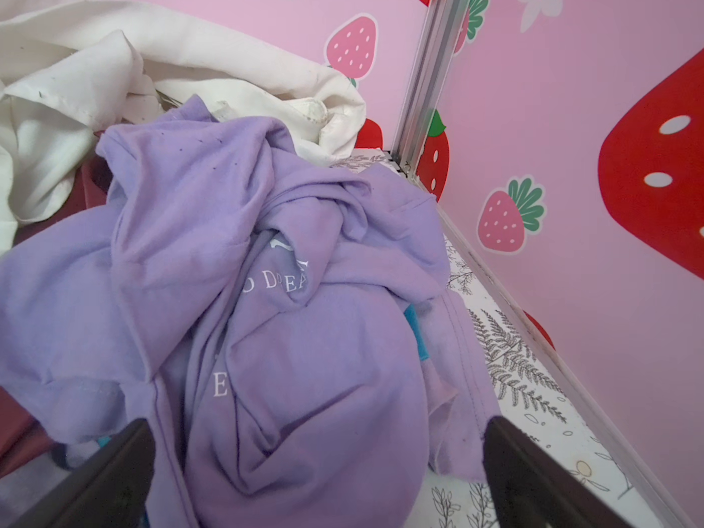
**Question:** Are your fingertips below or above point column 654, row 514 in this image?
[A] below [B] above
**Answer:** B

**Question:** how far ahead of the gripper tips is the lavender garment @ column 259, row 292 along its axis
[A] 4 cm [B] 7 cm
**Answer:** B

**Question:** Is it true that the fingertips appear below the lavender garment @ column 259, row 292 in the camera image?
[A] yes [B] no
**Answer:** A

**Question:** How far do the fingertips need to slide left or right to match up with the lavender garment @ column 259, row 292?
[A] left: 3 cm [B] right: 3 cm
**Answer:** A

